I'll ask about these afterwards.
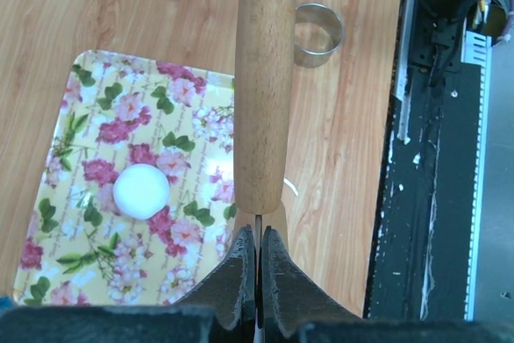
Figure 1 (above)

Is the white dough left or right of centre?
left
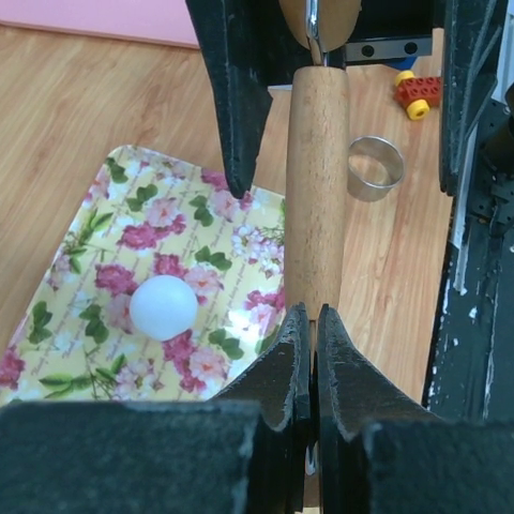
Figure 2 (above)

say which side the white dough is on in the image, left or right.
left
